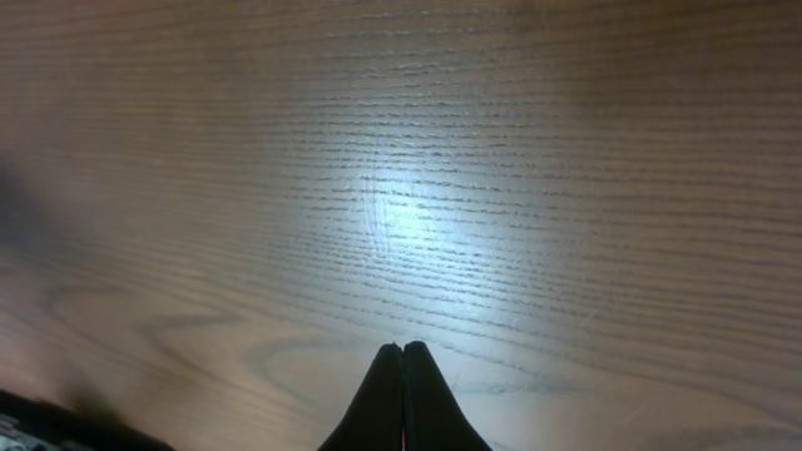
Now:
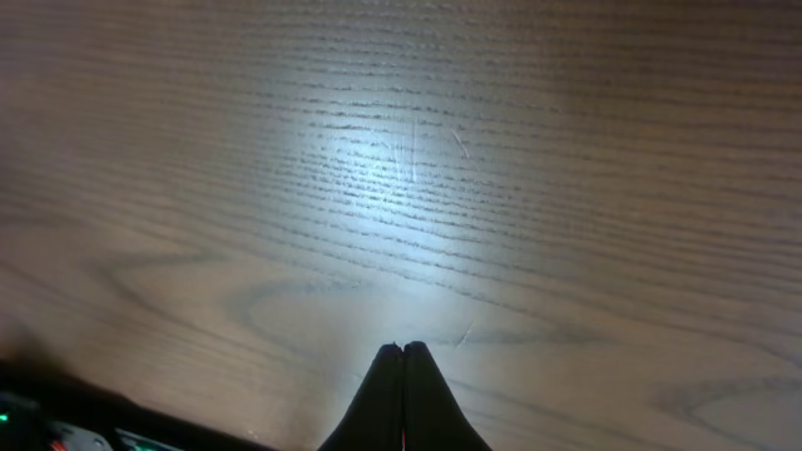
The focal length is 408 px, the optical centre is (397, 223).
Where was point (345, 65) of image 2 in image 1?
[323, 161]
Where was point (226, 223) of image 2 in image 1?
[242, 289]
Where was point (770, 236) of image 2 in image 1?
[707, 291]
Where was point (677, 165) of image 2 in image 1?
[609, 232]
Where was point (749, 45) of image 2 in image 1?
[644, 134]
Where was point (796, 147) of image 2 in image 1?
[706, 214]
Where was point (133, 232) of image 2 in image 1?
[169, 298]
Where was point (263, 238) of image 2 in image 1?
[273, 301]
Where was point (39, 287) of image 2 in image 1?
[96, 345]
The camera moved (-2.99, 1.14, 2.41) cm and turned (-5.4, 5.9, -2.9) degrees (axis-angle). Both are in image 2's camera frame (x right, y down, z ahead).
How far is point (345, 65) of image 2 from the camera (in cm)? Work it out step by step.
Match in image 1: (323, 161)
Lens distortion: small
With the camera's turn undone = (323, 161) rotated by (5.4, -5.9, 2.9) degrees = (281, 114)
Shift in x = 281 - 345 = -64 px
Pixels from centre = 281 - 397 = -116 px
Depth = (focal length * move right - pixels from centre * move ahead) / shift = (408 * (-2.99) - (-116) * 2.41) / (-64) = (-1219.92 - (-279.56)) / (-64) = -940.36 / (-64) = 14.7 cm
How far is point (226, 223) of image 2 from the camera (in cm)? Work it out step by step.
Match in image 1: (242, 289)
Lens distortion: small
With the camera's turn undone = (242, 289) rotated by (5.4, -5.9, 2.9) degrees = (191, 243)
Shift in x = 191 - 226 = -35 px
Pixels from centre = 191 - 397 = -206 px
Depth = (focal length * move right - pixels from centre * move ahead) / shift = (408 * (-2.99) - (-206) * 2.41) / (-35) = (-1219.92 - (-496.46)) / (-35) = -723.46 / (-35) = 20.7 cm
